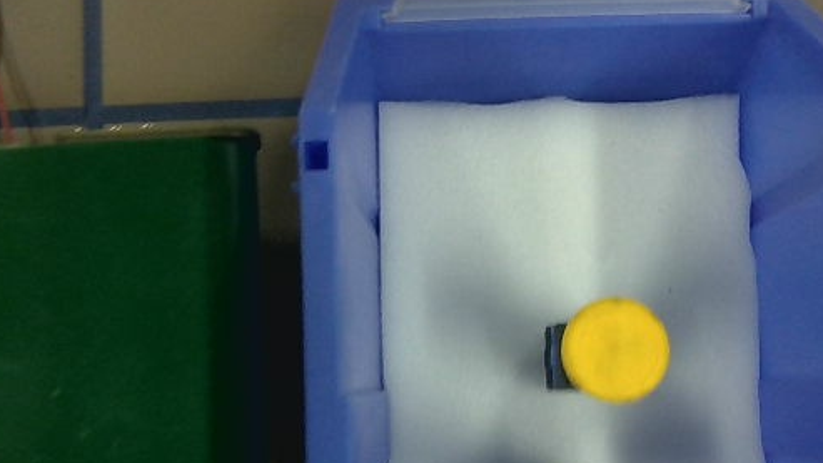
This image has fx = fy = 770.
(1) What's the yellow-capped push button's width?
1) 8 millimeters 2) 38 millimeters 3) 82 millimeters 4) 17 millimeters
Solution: 2
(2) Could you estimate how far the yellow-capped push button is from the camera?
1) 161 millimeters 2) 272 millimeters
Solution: 2
